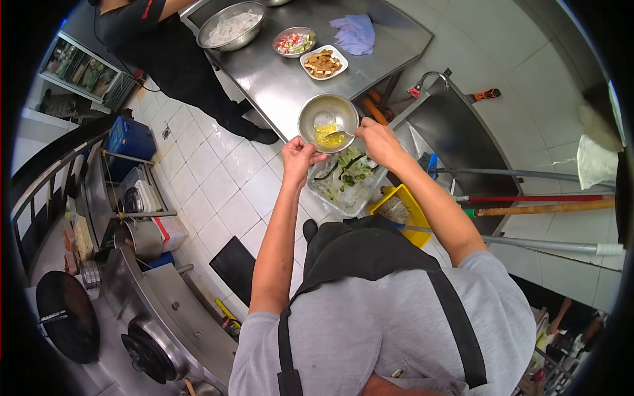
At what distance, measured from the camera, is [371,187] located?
1009 mm

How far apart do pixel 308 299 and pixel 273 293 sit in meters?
0.13

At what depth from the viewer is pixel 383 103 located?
1.09m

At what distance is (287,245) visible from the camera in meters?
0.44

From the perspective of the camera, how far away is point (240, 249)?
1407mm

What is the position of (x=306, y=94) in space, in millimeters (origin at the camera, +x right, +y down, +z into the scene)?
(-56, -369, 660)

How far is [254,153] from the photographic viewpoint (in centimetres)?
143.2

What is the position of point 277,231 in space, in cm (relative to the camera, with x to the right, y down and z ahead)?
(-9.8, 7.5, 42.8)

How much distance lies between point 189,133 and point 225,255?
108.3 cm

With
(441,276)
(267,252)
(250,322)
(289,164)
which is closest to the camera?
(441,276)

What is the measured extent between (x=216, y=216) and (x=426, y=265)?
150.8 cm

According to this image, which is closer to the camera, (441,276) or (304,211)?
(441,276)

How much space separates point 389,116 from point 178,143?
1.73 m

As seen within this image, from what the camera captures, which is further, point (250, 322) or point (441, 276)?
point (250, 322)

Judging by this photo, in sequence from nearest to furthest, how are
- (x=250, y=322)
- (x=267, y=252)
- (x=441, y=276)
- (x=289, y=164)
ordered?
(x=441, y=276) < (x=250, y=322) < (x=267, y=252) < (x=289, y=164)

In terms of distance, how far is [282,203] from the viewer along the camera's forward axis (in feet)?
1.47

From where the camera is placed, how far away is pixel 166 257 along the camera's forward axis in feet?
4.20

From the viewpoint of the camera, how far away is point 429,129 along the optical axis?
98.7 centimetres

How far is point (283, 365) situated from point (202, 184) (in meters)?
1.58

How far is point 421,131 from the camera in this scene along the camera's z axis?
1.04 m

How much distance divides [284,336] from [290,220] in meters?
0.27

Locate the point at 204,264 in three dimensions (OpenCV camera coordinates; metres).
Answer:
(-0.959, 0.552, 1.386)

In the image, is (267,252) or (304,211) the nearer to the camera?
(267,252)
